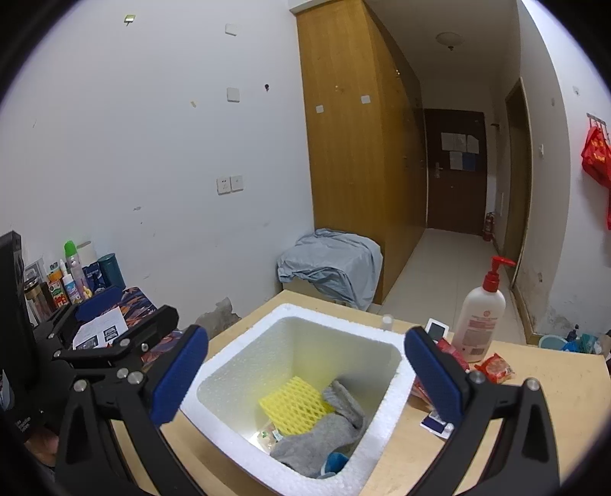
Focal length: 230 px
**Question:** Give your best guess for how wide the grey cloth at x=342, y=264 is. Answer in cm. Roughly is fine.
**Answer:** 65 cm

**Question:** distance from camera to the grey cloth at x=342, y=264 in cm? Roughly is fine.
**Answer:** 138 cm

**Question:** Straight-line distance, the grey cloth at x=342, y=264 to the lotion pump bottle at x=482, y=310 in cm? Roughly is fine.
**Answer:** 109 cm

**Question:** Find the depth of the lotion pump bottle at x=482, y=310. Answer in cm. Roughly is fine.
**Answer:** 29 cm

